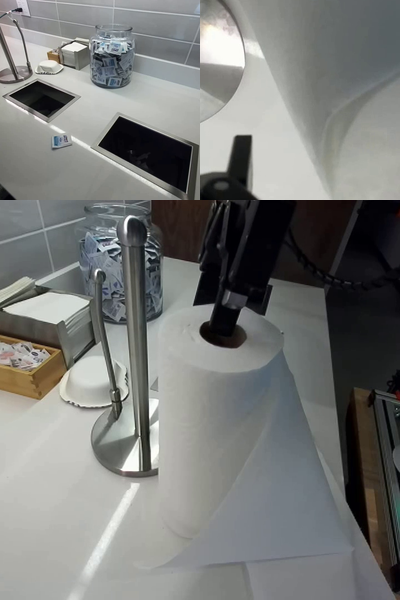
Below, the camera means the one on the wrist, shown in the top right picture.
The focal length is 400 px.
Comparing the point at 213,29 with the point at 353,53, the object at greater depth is the point at 213,29.
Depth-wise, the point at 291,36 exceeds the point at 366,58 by 1.8 inches.
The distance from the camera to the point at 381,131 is 5.9 inches.
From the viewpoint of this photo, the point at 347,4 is 6.6 inches away.
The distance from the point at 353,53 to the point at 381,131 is 1.2 inches.
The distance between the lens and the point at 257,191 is 20.9 inches.
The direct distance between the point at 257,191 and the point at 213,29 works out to 9.6 inches.
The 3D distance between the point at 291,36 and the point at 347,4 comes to 1.5 inches.
